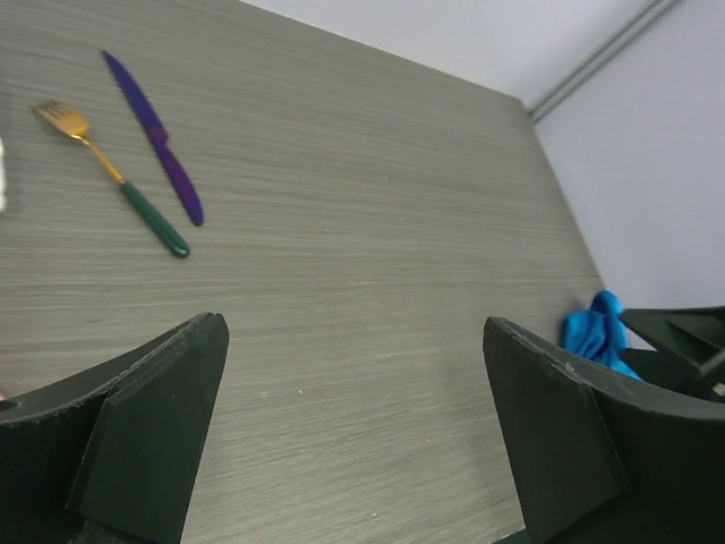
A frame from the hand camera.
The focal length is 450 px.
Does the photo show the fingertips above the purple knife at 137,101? No.
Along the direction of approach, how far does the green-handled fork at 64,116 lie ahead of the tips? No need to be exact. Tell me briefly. The approach depth from the fingertips to the green-handled fork at 64,116 is about 28 cm.
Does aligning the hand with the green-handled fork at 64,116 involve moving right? no
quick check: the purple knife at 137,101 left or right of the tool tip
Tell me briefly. To line up with the purple knife at 137,101, the gripper must shift left.
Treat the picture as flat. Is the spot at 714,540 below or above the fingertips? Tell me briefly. The spot at 714,540 appears below the fingertips in the picture.
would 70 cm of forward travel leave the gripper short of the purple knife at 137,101 no
